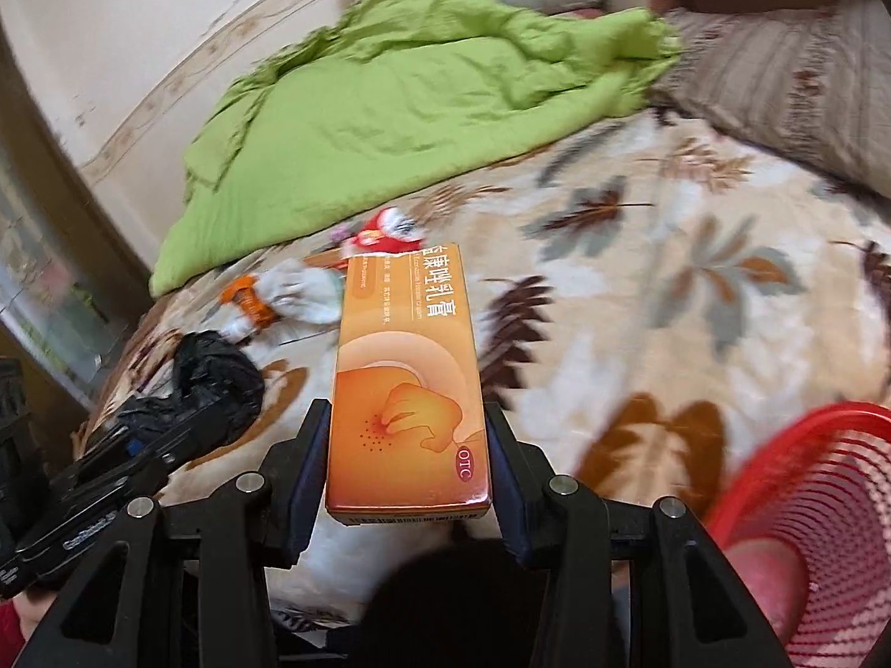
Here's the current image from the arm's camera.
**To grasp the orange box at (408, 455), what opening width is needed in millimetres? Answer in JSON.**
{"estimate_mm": 43}

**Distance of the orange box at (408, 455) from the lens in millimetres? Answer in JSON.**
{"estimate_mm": 98}

